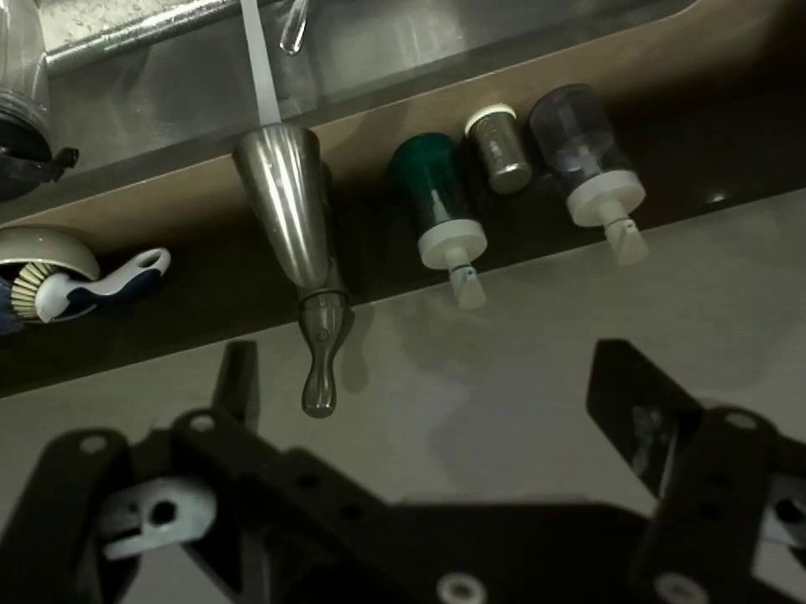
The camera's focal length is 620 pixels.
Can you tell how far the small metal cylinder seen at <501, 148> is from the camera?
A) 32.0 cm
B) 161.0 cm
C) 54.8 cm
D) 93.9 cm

C)

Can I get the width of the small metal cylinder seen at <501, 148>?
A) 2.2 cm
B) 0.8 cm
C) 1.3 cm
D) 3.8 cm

D)

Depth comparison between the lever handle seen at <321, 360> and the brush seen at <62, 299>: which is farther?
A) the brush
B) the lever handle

A)

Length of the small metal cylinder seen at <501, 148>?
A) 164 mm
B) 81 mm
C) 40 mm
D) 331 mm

B)

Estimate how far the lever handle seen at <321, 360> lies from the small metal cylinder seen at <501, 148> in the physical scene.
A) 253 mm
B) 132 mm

A)

